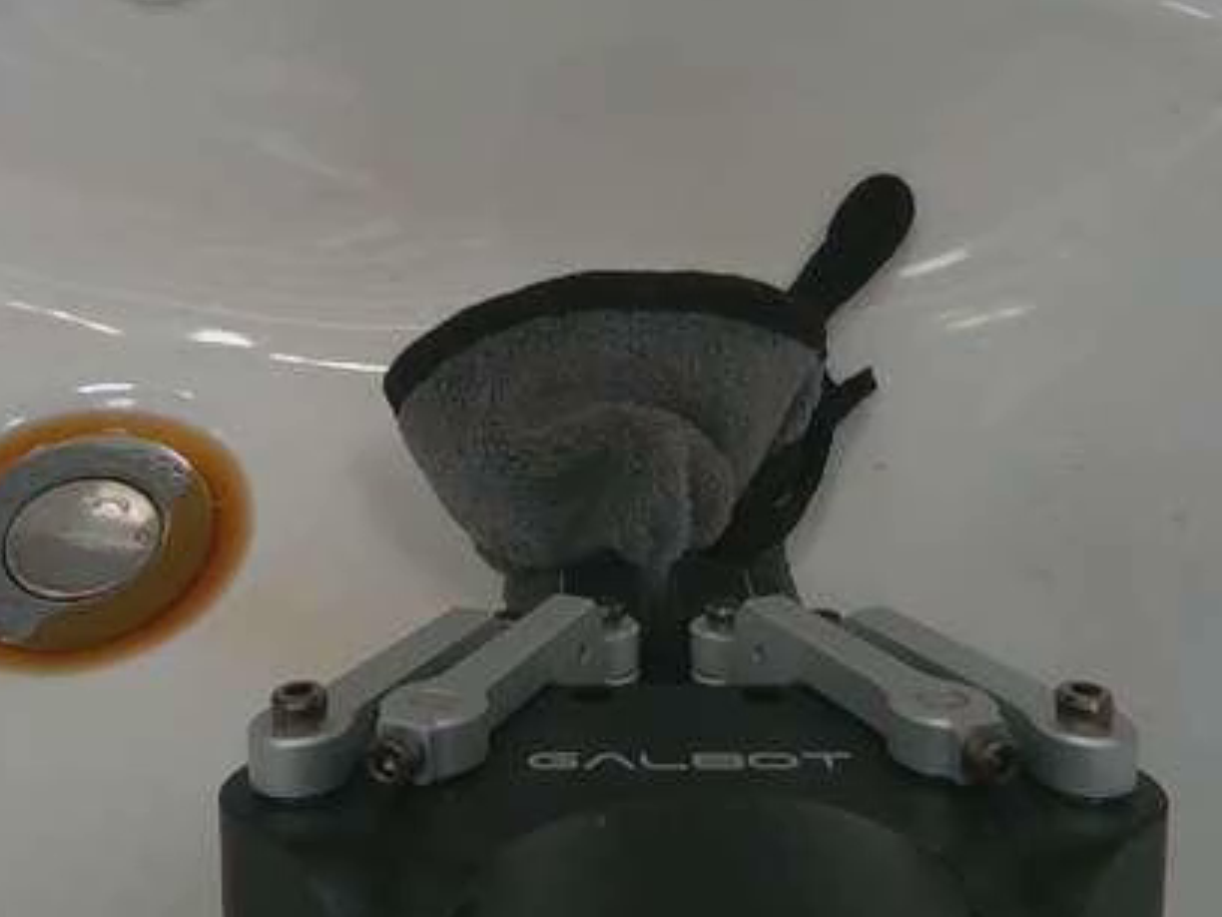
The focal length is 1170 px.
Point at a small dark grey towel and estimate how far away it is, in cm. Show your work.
Location: (642, 418)
Edges: (642, 273), (731, 556)
Size in the image = sqrt((731 - 642)^2 + (556 - 273)^2) = 297 px
True size ≈ 5.5 cm
Depth = focal length * true size / size in the image = 1170 * 5.5 / 297 = 21.7 cm
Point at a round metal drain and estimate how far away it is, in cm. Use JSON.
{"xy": [88, 537], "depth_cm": 27.0}
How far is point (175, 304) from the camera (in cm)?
29.9
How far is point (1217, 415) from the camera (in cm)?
21.9
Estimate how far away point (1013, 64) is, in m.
0.24
